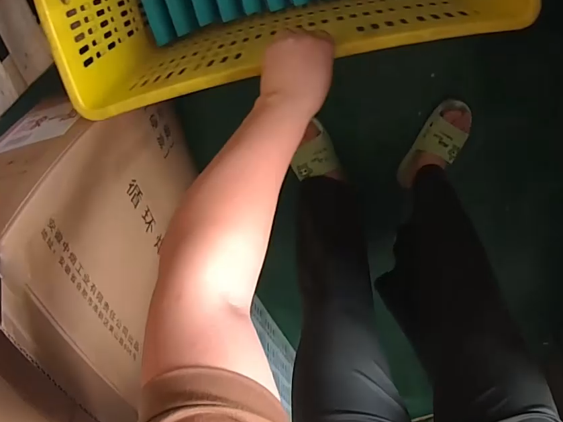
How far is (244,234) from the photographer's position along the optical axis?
0.982ft

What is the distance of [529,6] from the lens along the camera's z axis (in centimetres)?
37.9

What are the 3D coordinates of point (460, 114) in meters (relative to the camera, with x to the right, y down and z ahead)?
(0.378, -0.215, 0.815)

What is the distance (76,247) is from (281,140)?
0.306 meters

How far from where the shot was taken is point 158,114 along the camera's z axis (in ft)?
2.514

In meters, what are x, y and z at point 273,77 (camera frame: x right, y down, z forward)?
(-0.012, -0.131, 0.394)

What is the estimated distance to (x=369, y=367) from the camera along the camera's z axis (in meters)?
0.506

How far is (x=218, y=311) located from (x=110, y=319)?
13.30 inches

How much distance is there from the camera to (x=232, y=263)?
0.284m

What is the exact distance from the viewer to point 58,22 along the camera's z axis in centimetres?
42.4

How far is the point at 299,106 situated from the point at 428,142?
565 mm

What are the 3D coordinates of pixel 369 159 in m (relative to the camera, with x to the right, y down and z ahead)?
(0.191, -0.115, 0.891)

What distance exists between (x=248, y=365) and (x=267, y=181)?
0.156 metres

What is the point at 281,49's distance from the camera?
0.397m

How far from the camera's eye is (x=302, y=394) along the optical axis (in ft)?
1.677

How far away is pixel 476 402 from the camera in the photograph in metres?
0.443
